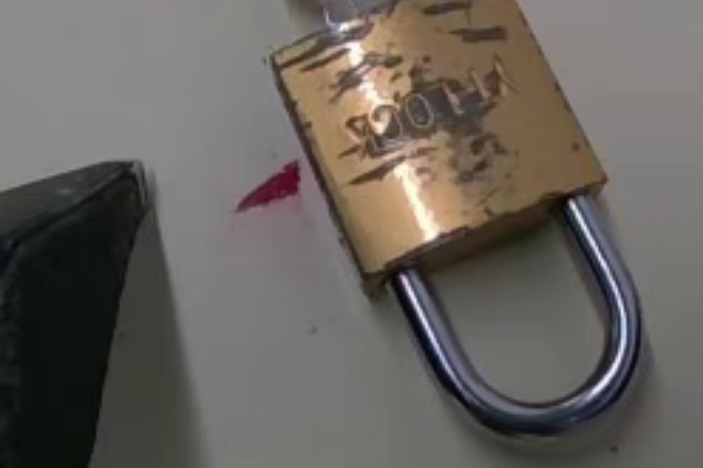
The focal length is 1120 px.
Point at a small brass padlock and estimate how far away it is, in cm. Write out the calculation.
Pixel: (443, 140)
Edge pixels: (333, 212), (562, 98)
Span in the image = √((562 − 333)² + (212 − 98)²) = 256 px
Physical span ≈ 2.3 cm
Depth = focal length × physical span / span in the image = 1120 × 2.3 / 256 = 10.1 cm
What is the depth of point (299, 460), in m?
0.096
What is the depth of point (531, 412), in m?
0.095
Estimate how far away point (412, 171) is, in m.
0.097
